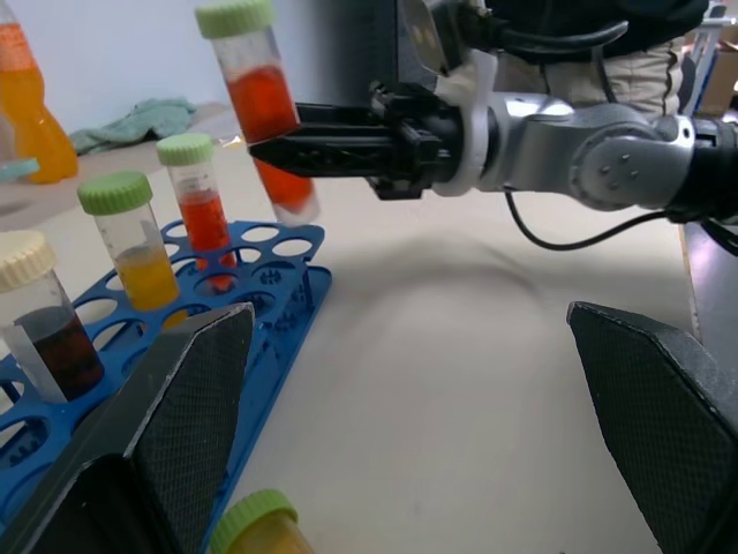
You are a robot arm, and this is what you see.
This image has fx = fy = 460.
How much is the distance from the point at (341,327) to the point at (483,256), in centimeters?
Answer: 14.1 cm.
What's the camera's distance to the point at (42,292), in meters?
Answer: 0.186 m.
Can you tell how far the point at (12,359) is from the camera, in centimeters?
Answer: 23.1 cm.
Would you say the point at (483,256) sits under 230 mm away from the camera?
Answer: No.
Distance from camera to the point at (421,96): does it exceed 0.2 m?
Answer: Yes.
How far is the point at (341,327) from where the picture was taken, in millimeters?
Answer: 310 mm.
